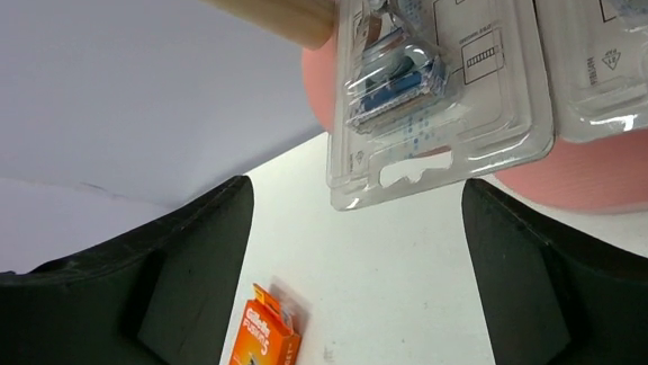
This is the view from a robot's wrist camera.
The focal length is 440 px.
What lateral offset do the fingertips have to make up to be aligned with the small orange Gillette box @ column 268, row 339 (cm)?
9.8 cm left
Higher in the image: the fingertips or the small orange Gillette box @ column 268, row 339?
the fingertips
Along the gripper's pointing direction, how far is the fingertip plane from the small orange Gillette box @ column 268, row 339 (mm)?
approx. 53 mm
